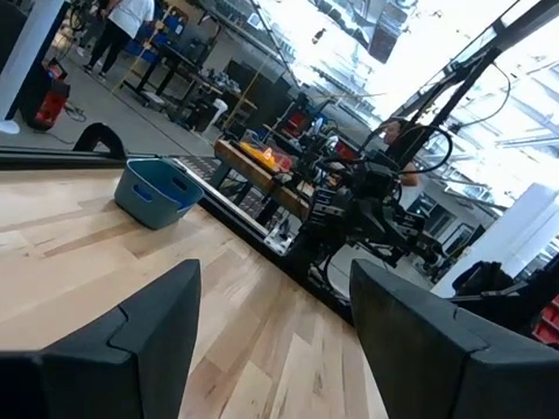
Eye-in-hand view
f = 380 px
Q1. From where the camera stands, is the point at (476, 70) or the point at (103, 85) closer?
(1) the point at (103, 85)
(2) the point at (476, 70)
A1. 2

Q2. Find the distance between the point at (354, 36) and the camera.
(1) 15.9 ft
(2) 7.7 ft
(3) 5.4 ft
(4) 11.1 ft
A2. 1

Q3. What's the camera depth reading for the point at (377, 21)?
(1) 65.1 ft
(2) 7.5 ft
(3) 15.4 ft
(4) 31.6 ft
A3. 3

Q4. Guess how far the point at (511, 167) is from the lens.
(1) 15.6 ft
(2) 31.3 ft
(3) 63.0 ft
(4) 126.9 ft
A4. 1

